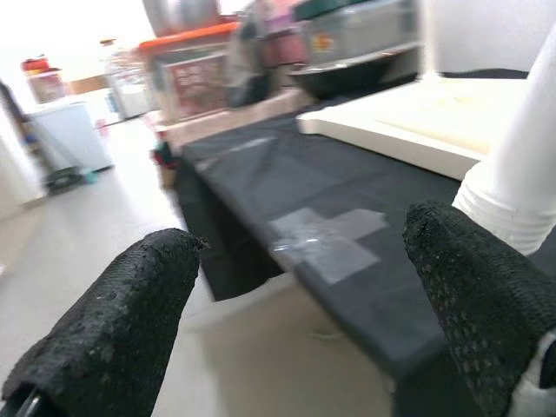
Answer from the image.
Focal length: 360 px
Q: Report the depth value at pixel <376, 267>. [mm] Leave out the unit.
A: 326
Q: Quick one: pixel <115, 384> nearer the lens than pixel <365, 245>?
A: Yes.
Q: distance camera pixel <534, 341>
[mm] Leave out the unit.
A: 58
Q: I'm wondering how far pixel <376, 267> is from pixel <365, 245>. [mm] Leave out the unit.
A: 38
